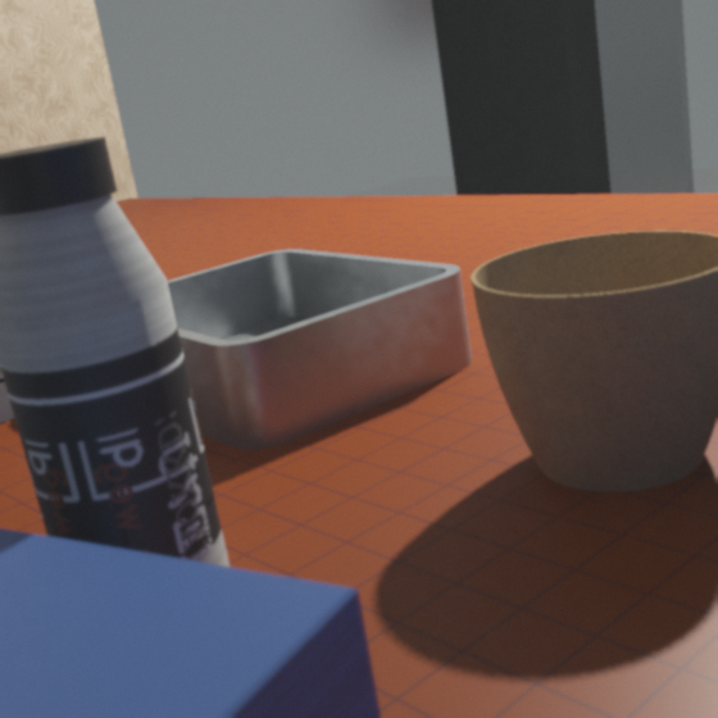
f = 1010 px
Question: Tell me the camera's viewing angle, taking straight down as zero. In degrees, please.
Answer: 73

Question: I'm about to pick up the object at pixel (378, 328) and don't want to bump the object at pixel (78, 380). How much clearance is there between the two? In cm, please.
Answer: 7.7

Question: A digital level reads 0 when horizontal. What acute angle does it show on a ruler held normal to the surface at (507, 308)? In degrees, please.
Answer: 2

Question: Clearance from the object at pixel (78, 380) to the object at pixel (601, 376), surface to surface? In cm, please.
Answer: 8.5

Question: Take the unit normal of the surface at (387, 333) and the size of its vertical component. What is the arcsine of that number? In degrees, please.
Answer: 0

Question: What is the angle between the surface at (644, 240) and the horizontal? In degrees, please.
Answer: 88

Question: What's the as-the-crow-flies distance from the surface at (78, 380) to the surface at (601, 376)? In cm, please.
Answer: 13.3

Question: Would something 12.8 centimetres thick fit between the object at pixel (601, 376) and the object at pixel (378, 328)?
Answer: no

